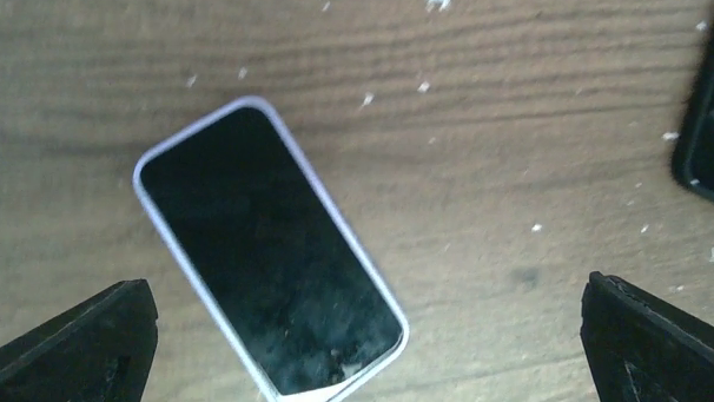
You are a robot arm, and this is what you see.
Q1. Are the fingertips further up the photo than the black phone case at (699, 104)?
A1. Nope.

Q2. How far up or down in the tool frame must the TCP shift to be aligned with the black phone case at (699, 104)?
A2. 1.1 in down.

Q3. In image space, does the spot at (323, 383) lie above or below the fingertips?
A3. Below.

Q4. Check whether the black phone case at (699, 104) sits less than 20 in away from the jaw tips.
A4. Yep.

